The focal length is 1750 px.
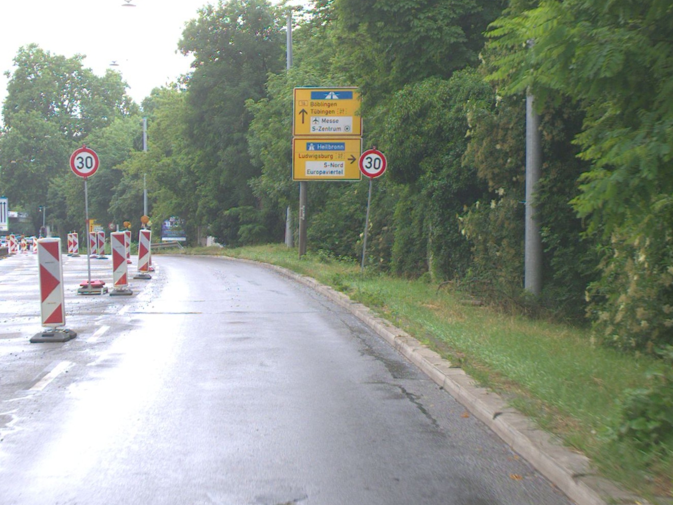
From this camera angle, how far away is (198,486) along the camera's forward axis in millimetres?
9545

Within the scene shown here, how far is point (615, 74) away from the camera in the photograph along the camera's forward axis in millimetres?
11635

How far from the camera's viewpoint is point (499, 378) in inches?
572

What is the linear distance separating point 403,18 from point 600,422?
116 ft

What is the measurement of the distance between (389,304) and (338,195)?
41.7 m

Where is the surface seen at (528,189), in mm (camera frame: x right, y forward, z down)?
(3553, 32594, -1168)

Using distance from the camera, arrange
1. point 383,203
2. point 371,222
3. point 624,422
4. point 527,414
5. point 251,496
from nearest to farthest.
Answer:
point 251,496 → point 624,422 → point 527,414 → point 383,203 → point 371,222

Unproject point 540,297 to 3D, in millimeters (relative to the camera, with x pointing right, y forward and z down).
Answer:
(3637, 31366, 794)

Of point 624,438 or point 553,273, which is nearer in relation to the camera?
point 624,438

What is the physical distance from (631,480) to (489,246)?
2699 cm

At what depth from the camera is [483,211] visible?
108 feet

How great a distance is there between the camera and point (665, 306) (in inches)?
785

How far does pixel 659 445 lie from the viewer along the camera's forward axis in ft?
32.1

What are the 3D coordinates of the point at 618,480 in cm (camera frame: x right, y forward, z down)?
(146, 915, 117)

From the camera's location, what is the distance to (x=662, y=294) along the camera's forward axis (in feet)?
65.7

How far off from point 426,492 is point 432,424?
126 inches

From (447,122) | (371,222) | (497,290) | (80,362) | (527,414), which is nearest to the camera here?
(527,414)

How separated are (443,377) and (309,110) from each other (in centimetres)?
5135

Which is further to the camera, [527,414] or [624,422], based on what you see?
[527,414]

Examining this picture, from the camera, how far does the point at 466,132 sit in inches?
1405

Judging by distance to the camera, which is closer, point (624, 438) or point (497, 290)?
point (624, 438)

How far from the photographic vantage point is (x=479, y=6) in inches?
1768

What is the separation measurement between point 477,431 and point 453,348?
548 centimetres
